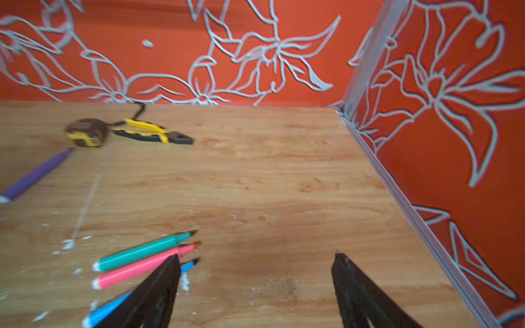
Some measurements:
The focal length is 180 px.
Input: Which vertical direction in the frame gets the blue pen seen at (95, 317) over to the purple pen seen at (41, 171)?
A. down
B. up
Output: B. up
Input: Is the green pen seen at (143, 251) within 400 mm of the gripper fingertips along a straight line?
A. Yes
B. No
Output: A. Yes
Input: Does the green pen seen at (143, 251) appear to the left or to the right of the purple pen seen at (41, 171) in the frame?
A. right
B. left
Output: A. right
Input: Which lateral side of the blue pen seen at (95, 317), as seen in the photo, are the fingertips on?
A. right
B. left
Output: A. right
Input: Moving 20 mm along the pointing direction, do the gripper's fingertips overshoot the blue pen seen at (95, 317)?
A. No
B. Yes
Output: A. No
